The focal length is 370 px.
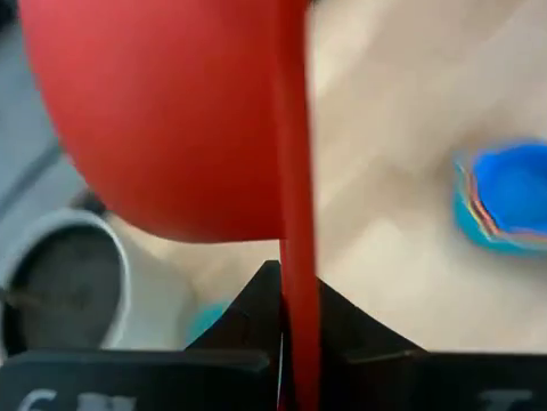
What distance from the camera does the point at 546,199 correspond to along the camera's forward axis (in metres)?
0.282

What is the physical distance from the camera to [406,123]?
0.380m

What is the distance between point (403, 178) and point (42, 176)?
1.812 meters

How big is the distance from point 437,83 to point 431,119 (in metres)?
0.040

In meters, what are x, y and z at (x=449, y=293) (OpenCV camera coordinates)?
(0.147, 0.074, 0.321)

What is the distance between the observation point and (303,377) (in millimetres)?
71

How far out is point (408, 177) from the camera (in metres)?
0.363

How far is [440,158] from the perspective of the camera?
14.18 inches

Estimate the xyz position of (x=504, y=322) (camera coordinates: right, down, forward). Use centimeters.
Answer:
(18.2, 9.3, 30.4)

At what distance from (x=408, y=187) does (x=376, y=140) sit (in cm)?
5.9

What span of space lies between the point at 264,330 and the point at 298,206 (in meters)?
0.023

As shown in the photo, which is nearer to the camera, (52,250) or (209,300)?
(52,250)

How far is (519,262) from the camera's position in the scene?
12.41 inches

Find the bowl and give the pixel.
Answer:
(161, 126)

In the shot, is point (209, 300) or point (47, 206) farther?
point (47, 206)

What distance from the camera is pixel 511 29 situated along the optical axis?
381mm

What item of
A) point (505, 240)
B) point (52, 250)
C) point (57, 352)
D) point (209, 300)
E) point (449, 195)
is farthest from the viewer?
point (209, 300)

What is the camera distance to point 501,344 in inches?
11.81
